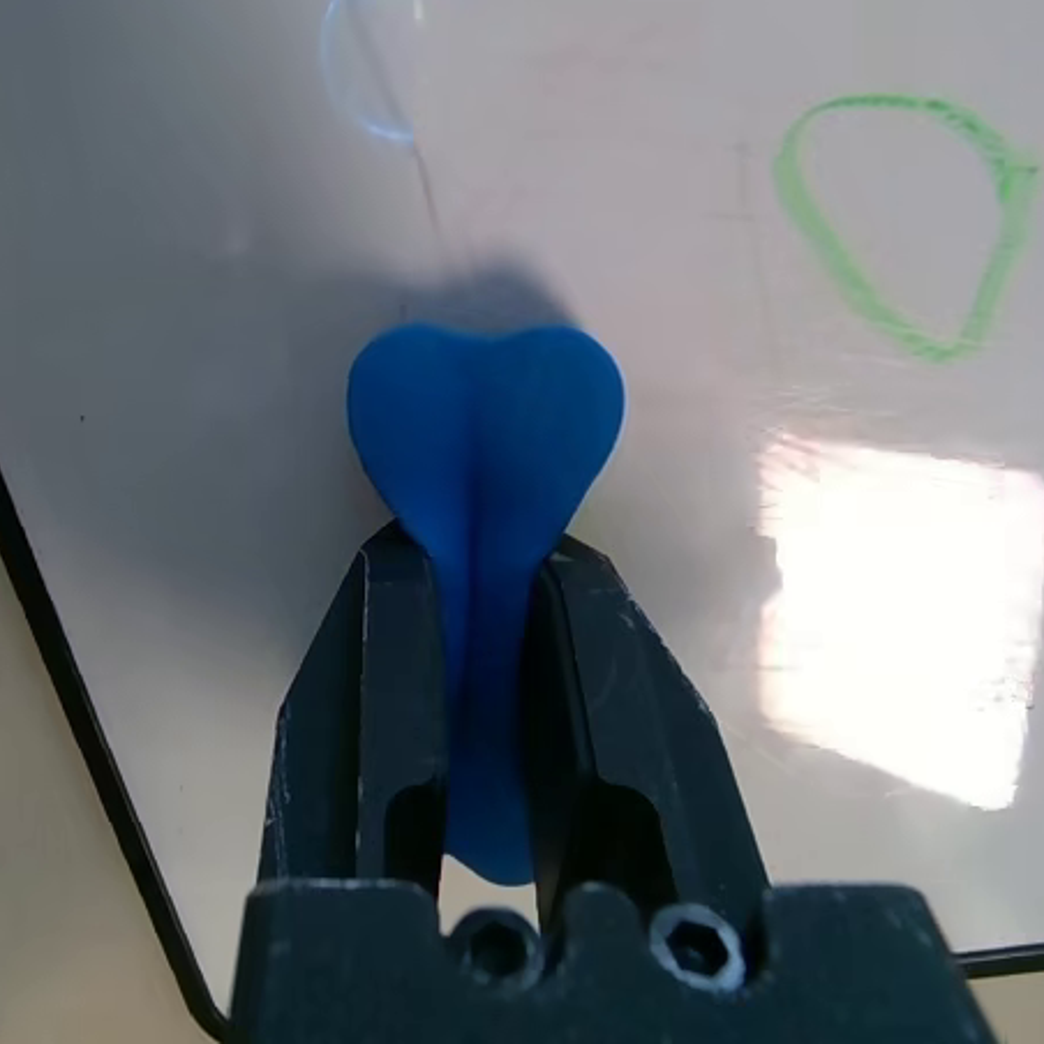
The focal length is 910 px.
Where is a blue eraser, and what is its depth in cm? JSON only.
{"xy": [483, 433], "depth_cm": 10.7}
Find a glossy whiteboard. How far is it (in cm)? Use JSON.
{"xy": [832, 176], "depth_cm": 11.4}
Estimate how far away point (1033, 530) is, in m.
0.127
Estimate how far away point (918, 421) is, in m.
0.124
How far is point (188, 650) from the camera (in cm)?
13.9
